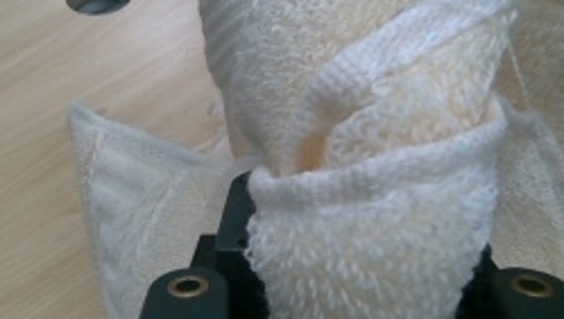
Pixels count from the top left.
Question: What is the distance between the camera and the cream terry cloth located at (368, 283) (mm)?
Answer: 71 mm

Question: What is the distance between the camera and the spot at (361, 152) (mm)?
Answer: 76 mm

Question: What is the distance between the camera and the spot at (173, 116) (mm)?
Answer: 307 mm

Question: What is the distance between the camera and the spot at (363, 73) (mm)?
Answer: 78 mm

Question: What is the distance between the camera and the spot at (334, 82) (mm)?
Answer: 79 mm

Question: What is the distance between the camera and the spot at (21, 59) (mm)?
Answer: 331 mm

